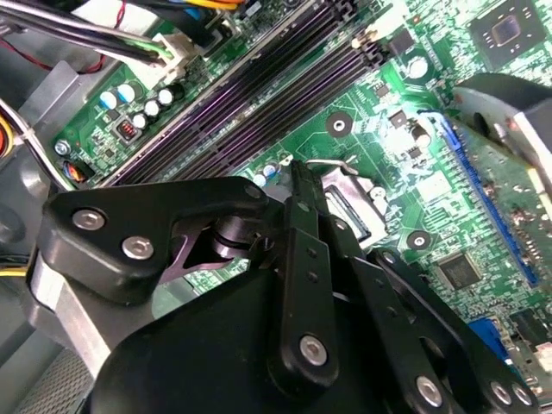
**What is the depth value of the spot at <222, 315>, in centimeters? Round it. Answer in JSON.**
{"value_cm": 7}

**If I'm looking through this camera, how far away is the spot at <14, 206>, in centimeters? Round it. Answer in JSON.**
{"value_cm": 21}

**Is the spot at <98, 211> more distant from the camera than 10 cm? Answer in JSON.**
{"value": false}

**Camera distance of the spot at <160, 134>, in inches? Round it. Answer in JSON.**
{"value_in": 6}

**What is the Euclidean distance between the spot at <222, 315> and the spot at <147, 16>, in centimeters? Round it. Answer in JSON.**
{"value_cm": 14}

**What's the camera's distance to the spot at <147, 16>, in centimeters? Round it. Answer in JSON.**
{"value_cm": 15}

